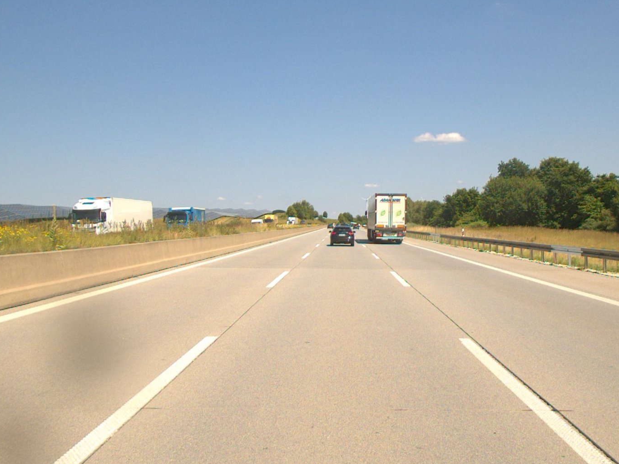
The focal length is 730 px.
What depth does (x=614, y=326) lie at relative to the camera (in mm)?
11299

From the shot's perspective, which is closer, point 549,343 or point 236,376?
point 236,376

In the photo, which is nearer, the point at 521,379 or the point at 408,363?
the point at 521,379

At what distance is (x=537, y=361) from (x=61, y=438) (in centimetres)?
527

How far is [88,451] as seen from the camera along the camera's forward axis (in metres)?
5.18

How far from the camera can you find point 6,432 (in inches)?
222

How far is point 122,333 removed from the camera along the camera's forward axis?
10776 mm

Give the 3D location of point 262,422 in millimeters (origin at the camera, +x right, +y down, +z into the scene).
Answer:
(-364, 1424, 5792)

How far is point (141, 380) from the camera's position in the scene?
24.4 ft

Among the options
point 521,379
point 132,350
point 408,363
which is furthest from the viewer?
point 132,350

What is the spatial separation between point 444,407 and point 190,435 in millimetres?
2172

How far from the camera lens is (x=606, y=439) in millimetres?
5221

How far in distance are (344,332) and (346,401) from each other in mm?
4158

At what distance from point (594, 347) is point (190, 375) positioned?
519cm

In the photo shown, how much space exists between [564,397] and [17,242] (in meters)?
13.5

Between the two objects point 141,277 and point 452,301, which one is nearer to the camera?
point 452,301

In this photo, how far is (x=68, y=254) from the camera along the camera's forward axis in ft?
55.0

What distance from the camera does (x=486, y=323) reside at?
11.7m

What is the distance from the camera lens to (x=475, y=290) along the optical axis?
1770cm

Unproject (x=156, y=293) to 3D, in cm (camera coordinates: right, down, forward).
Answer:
(-343, 131, 1684)

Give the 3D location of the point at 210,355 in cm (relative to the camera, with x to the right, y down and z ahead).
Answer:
(-116, 140, 880)

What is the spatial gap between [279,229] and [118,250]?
57.0 meters

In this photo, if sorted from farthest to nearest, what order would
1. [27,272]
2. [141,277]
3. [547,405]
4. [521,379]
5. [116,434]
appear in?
[141,277] > [27,272] > [521,379] > [547,405] > [116,434]
